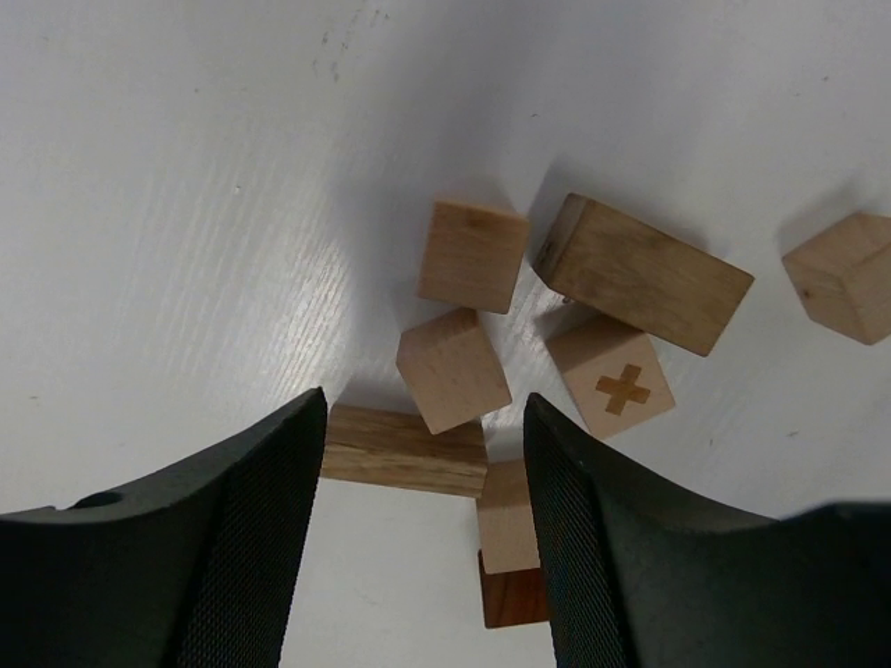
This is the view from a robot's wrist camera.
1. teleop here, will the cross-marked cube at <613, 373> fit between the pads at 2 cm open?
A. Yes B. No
B
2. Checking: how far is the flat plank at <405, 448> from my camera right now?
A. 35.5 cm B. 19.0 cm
B
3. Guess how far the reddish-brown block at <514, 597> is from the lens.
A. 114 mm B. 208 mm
B
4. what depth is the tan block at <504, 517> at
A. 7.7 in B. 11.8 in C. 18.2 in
A
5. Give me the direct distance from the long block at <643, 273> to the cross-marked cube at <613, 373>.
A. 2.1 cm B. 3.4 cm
B
